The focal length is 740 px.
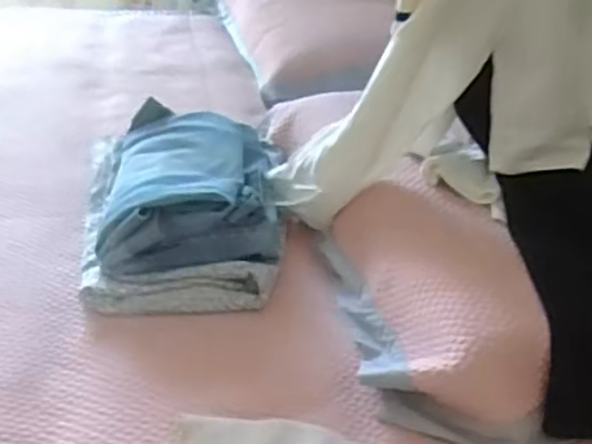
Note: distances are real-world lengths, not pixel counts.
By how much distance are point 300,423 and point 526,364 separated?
204 millimetres

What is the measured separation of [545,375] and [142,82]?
2.941 feet

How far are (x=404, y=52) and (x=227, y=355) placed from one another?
1.118 feet

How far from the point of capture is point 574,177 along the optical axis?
0.80m

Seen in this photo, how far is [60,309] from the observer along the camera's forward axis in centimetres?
75.7

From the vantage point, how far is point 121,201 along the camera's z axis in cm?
76.4

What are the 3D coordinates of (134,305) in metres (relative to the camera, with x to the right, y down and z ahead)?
(-0.162, 0.084, 0.748)

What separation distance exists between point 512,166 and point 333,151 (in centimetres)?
19.5

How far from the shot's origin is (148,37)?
1.51 metres

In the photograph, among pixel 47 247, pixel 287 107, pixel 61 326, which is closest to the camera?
pixel 61 326

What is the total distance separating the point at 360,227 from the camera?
2.588ft

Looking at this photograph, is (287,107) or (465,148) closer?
(465,148)

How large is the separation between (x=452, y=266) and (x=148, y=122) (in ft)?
1.52

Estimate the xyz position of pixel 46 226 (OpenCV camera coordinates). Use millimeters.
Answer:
(-295, 5, 883)

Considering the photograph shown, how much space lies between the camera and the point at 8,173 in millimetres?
998

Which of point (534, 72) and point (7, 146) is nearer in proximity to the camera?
point (534, 72)

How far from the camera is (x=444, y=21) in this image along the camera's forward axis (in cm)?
70.5

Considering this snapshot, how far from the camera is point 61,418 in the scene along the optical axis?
2.107 ft

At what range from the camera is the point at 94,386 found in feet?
2.22

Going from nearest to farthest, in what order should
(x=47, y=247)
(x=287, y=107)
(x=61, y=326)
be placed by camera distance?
(x=61, y=326) → (x=47, y=247) → (x=287, y=107)

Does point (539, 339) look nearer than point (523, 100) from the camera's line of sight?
Yes

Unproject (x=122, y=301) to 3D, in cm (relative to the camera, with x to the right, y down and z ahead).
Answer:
(-17.4, 8.0, 74.9)

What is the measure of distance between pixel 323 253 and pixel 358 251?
0.174 feet
